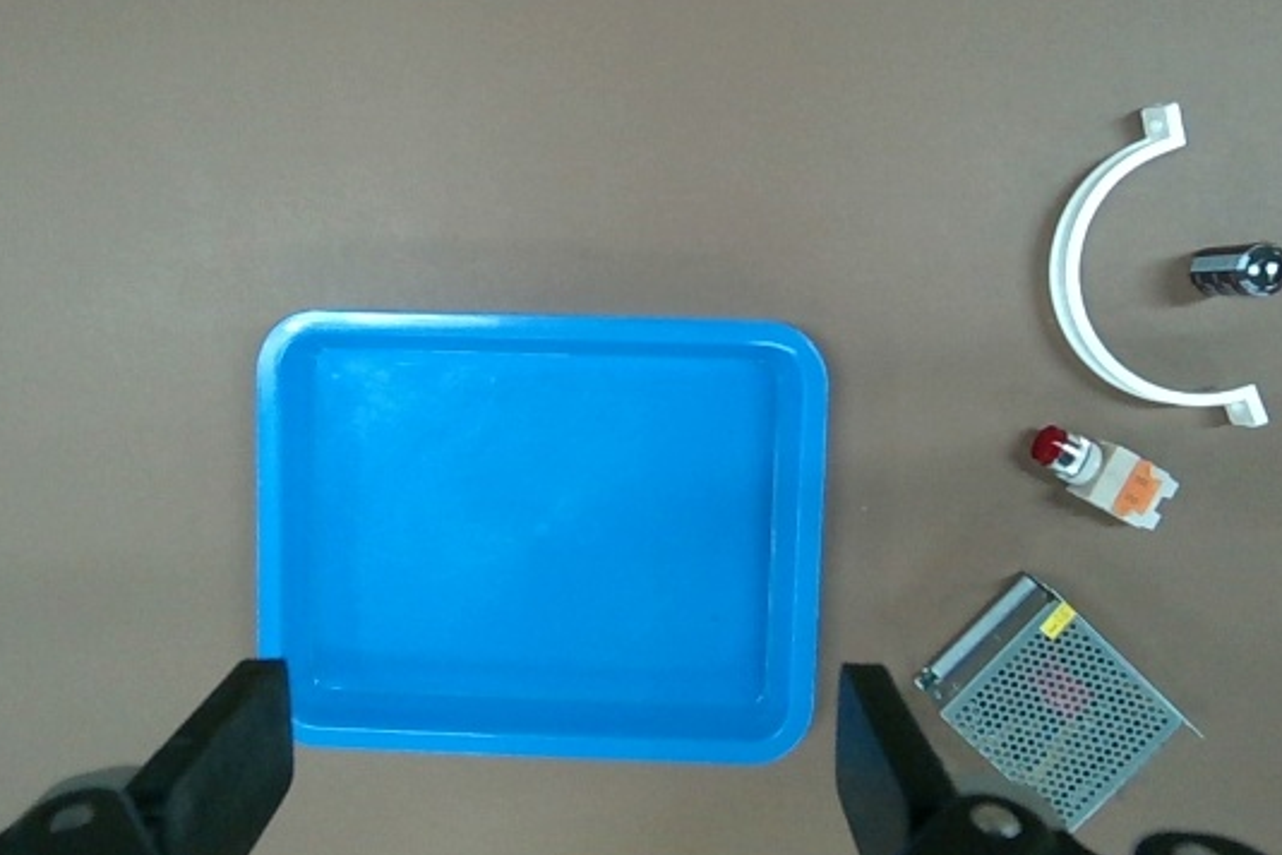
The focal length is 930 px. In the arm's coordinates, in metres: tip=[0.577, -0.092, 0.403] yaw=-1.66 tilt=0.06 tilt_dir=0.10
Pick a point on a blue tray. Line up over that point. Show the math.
Blue tray: at (543, 527)
Going straight down, the gripper lands at: (614, 446)
Error right in the picture ≈ -0.045 m
Error up in the picture ≈ -0.049 m
Picture right, in the arm's axes = (cos(yaw), sin(yaw)) = (cos(-1.66), sin(-1.66)) = (-0.089, -0.996)
Picture up, in the arm's axes = (-sin(yaw), cos(yaw)) = (0.996, -0.089)
Move = error right * picture right + error up * picture up = -0.045 * (-0.089, -0.996) + (-0.049) * (0.996, -0.089) = (-0.045, 0.049) m
New position = tip + move = (0.577, -0.092) + (-0.045, 0.049) = (0.532, -0.043) m
Length of the move = sqrt((-0.045)^2 + 0.049^2) = 0.067 m
Already lined up (within 0.02 m)? 0.067 >= 0.02, so no
